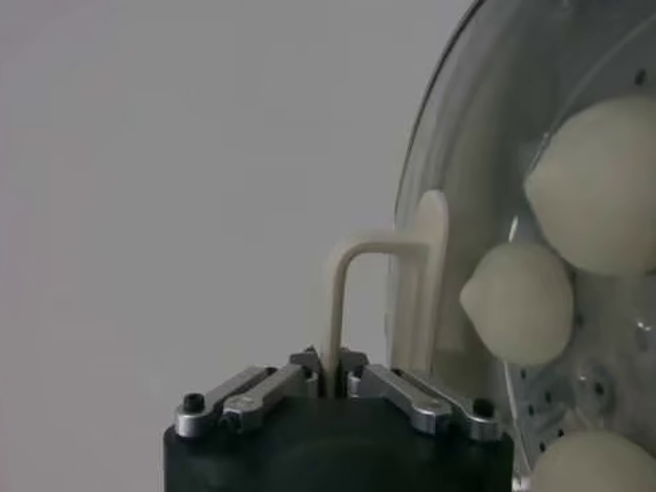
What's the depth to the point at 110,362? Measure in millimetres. 498 millimetres.
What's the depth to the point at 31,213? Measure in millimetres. 473 millimetres.
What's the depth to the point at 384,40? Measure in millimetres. 464 millimetres.
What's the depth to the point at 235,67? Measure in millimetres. 453 millimetres.
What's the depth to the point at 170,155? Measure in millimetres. 465 millimetres.
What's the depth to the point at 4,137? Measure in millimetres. 461 millimetres.
